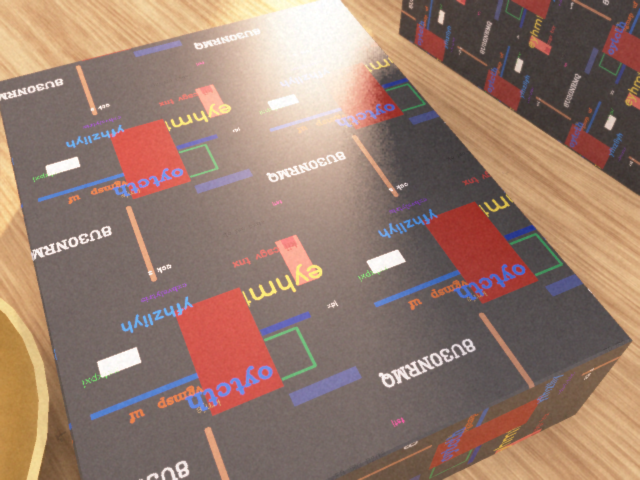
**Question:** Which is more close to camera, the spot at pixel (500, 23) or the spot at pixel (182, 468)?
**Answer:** The spot at pixel (182, 468).

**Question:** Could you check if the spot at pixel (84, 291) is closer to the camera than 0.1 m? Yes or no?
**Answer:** No.

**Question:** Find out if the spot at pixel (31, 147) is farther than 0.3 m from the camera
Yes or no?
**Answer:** No.

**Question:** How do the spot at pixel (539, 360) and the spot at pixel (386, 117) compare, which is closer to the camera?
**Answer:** The spot at pixel (539, 360).

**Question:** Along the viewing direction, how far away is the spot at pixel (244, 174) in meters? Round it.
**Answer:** About 0.24 m.

